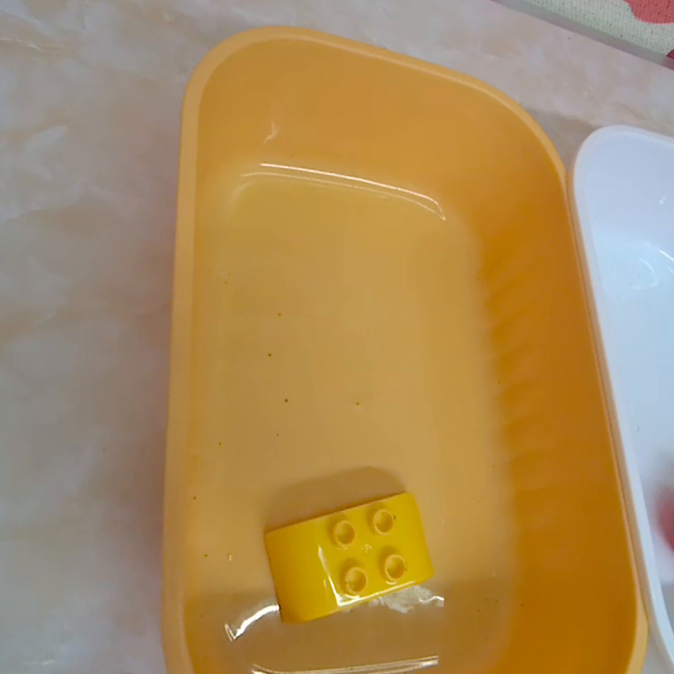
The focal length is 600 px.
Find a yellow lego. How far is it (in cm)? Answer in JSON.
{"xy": [352, 556], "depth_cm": 22.1}
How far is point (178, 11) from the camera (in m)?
0.294
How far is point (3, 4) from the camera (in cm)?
26.2
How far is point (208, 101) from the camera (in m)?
0.217
